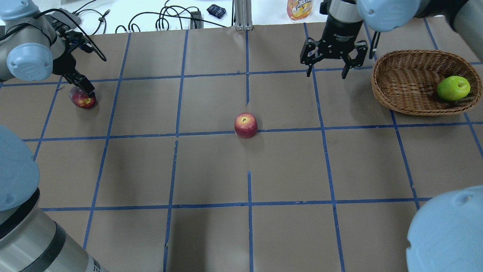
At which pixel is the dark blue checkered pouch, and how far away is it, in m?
(218, 12), 1.209 m
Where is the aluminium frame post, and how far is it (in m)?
(242, 8), 0.969 m
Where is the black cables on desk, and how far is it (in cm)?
(171, 17), 123.1 cm
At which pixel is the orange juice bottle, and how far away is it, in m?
(296, 10), 1.152 m
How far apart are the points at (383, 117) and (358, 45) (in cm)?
36.3
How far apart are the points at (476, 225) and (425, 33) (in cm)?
107.9
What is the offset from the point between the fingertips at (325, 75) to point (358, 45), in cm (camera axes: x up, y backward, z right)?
4.8, 8.8, 4.9
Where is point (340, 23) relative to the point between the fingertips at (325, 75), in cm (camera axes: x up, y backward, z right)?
7.1, 15.6, -1.9
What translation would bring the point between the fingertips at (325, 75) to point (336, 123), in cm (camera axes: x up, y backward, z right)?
-11.8, -17.9, 9.4
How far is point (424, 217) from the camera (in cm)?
23.2
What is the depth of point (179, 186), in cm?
82.2
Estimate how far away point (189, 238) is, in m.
0.76
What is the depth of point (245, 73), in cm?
98.5
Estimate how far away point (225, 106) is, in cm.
93.5
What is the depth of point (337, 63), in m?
0.98
